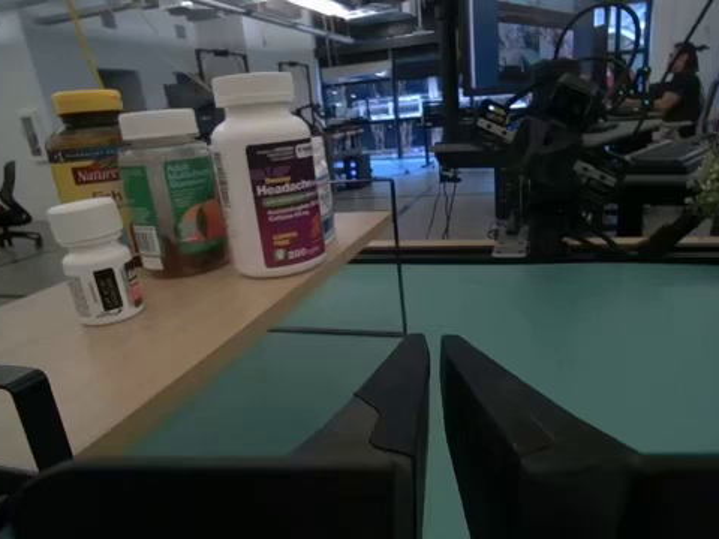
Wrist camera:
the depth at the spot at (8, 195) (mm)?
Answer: About 4880 mm
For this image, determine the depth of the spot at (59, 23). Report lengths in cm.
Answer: About 501 cm
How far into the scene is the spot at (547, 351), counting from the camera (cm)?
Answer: About 48 cm
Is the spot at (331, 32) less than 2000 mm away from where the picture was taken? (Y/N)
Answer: N
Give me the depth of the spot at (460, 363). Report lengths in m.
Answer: About 0.09 m
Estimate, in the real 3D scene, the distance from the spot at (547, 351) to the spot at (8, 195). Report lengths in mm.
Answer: About 5726 mm
